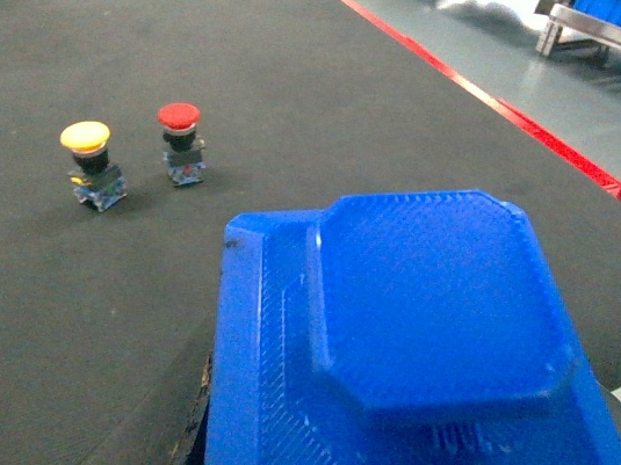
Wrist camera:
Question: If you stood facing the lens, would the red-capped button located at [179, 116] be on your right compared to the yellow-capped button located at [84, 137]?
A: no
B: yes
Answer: A: no

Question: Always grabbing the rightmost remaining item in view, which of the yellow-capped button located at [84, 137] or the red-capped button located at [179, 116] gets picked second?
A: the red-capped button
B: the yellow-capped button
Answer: B: the yellow-capped button

